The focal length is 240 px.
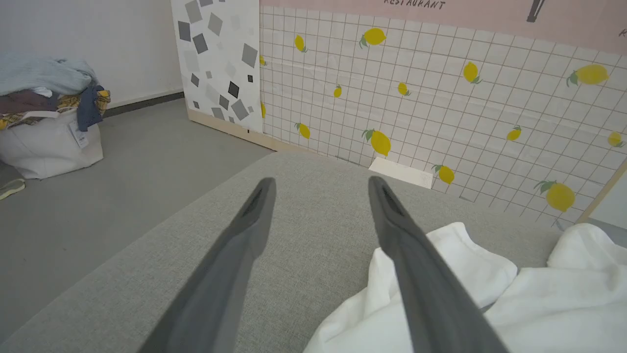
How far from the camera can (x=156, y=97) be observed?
1.62 meters

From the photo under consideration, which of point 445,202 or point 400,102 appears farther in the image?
point 400,102

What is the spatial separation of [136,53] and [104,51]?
171mm

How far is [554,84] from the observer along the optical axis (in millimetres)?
628

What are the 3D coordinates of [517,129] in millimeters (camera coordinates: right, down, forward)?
(625, -113, 713)

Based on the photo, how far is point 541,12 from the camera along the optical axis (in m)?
0.58

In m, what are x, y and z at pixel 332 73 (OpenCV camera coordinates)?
(0.080, -0.356, 0.912)

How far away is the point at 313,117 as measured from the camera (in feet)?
3.40

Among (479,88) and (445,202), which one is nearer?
(445,202)

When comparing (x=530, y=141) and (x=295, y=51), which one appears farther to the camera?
(x=295, y=51)

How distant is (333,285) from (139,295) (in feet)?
0.62

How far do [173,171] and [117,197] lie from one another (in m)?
0.22

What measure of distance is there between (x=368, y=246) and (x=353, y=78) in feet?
2.41

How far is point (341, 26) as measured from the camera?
82.7cm

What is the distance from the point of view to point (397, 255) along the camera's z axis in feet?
0.28

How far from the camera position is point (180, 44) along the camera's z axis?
1.19 meters

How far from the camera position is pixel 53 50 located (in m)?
1.09

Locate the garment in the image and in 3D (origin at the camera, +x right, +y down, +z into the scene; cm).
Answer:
(490, 294), at (18.0, 12.9, 23.4)
